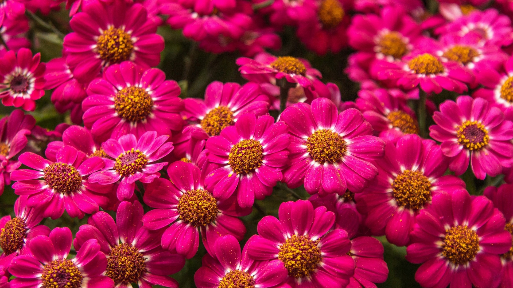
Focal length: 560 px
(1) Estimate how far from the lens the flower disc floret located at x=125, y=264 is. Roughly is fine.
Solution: ~18 centimeters
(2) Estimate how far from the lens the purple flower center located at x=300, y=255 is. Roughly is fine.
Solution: ~18 centimeters
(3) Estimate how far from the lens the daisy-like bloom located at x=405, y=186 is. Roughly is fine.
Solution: ~20 centimeters
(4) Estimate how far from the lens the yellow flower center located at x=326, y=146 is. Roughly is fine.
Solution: ~19 centimeters
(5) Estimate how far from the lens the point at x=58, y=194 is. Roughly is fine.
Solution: ~19 centimeters
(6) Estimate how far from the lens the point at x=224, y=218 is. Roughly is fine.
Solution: ~19 centimeters
